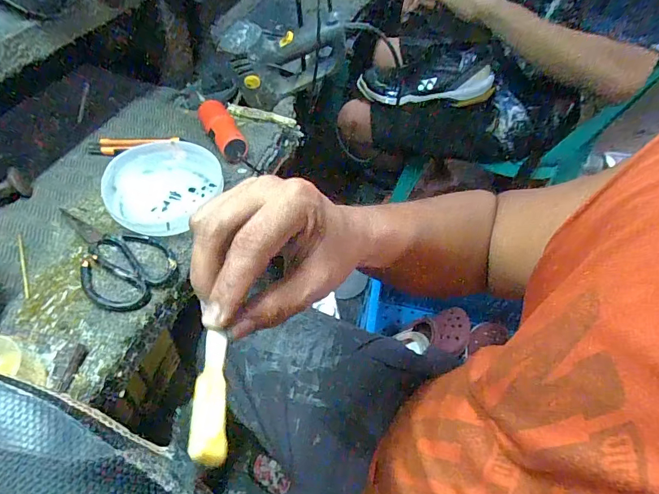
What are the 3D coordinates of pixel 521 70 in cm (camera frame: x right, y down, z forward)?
(37.9, -35.0, 84.1)

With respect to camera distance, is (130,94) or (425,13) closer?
(130,94)

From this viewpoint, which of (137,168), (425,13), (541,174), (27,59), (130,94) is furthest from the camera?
(541,174)

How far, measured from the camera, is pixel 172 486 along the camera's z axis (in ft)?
0.505

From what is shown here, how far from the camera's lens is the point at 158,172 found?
0.579 meters

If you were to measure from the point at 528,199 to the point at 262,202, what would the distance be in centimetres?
27.5

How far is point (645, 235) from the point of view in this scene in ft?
0.817

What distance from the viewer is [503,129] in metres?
0.936

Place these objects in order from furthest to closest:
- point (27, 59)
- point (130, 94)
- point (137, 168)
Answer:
1. point (130, 94)
2. point (137, 168)
3. point (27, 59)

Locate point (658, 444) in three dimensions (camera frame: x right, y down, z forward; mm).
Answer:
(150, 91, 198)

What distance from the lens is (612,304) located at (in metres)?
0.246

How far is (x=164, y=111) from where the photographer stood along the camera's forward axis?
69.5cm

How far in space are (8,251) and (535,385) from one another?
564 millimetres

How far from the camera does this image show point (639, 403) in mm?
212

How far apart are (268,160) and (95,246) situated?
11.07 inches

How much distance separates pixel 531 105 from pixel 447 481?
82.0cm

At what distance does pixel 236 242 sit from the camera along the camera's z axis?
0.211 metres

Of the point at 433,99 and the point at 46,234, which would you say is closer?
the point at 46,234

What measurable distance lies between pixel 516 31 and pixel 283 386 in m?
0.750

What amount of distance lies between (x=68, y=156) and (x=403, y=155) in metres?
0.705

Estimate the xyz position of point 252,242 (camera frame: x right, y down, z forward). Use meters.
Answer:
(-0.040, -0.002, 0.210)

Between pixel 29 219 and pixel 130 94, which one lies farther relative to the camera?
pixel 130 94

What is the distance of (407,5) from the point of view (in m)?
0.799
